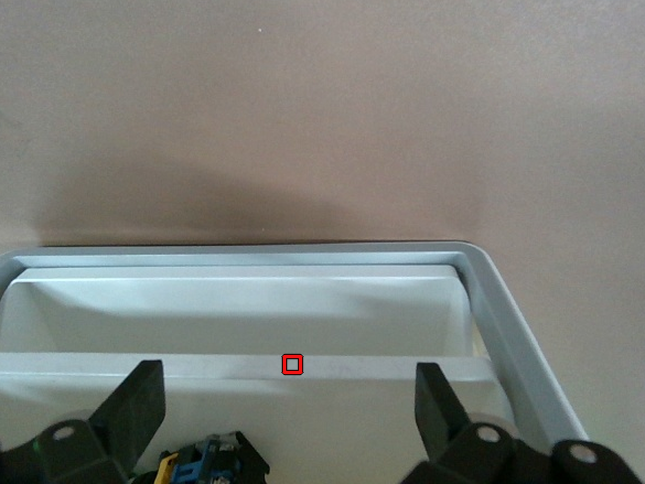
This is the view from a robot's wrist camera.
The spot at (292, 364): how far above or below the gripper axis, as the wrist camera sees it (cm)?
Up 0.3 centimeters.
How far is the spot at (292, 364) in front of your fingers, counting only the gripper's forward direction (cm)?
1.2 centimeters.
